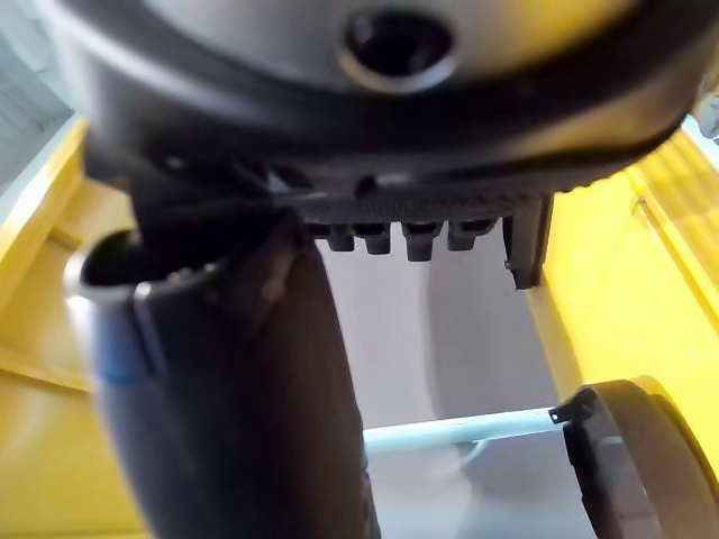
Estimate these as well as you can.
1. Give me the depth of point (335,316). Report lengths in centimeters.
7.8 cm.
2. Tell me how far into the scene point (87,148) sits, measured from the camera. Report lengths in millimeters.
60 mm.
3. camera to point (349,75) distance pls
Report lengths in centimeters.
5.1 cm.
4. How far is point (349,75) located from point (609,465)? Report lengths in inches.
9.7 in.
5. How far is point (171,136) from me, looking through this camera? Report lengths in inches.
2.2 in.
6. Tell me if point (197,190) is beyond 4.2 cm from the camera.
Yes.
